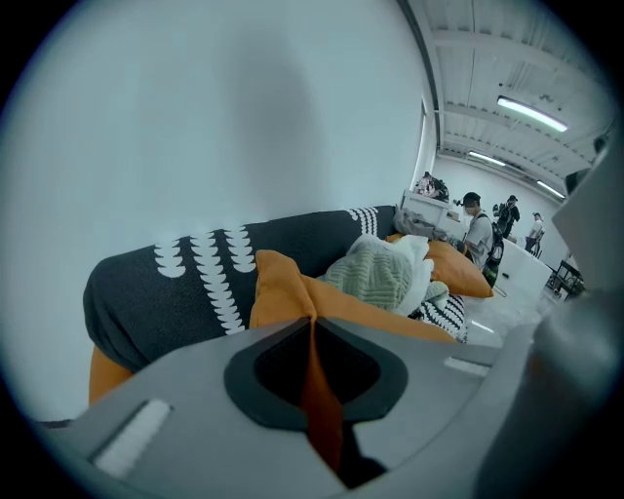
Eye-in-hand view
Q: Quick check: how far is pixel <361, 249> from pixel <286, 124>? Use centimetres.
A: Around 39.0 centimetres.
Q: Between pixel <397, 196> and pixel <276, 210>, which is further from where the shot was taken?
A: Pixel <397, 196>, it's more distant.
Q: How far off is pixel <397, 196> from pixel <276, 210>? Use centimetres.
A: Best guess: 119.9 centimetres.
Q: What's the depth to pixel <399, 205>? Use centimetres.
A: It's about 129.1 centimetres away.
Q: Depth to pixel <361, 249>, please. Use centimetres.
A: Roughly 42.0 centimetres from the viewpoint.
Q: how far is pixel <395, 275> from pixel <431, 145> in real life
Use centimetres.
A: ~433.0 centimetres
